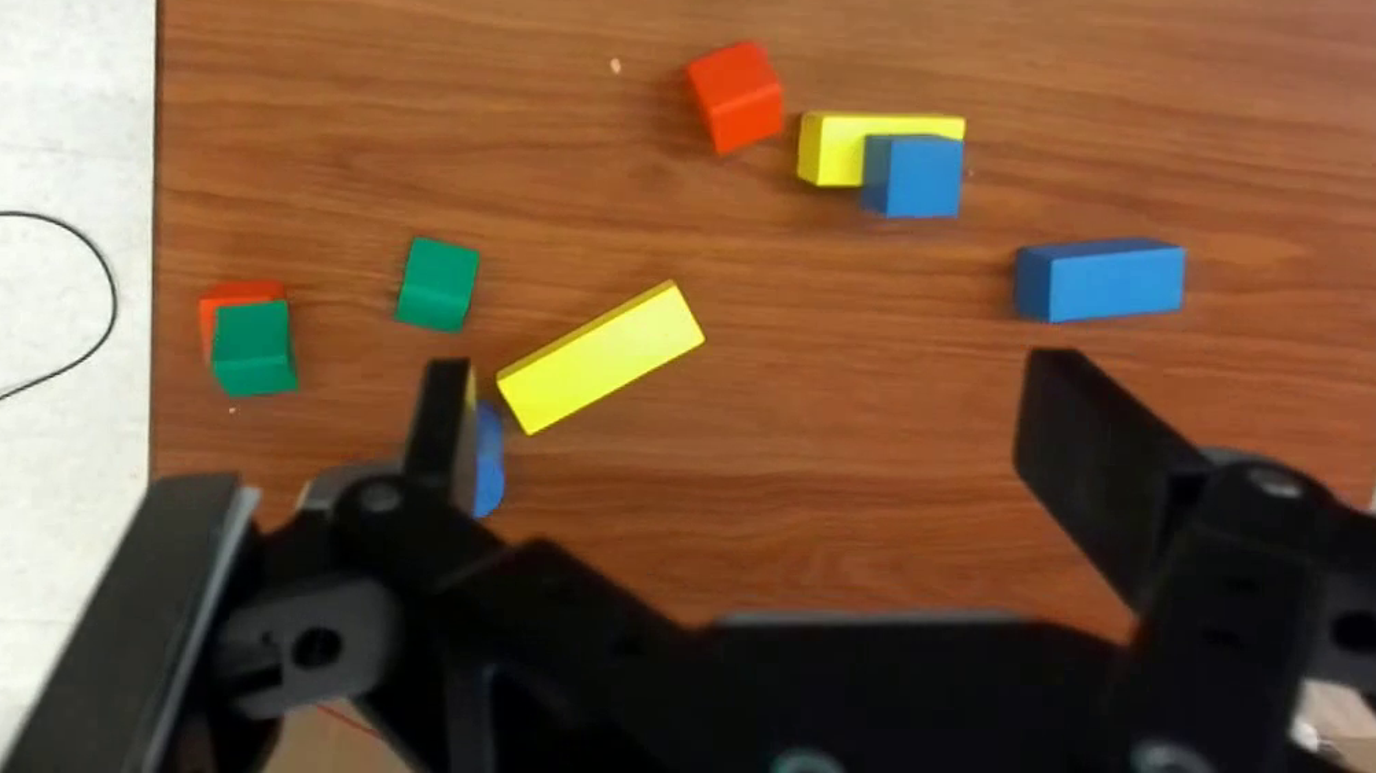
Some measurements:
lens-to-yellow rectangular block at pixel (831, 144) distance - 41.5 cm
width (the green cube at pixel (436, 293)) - 3.0 cm
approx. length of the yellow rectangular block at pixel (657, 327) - 9.1 cm
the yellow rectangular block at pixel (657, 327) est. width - 3.3 cm
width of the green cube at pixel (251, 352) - 3.1 cm
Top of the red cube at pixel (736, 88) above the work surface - 4.9 cm
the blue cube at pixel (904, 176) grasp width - 3.6 cm
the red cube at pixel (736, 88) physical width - 3.2 cm
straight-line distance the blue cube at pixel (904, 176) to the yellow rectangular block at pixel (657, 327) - 12.5 cm
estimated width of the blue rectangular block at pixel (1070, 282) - 3.3 cm
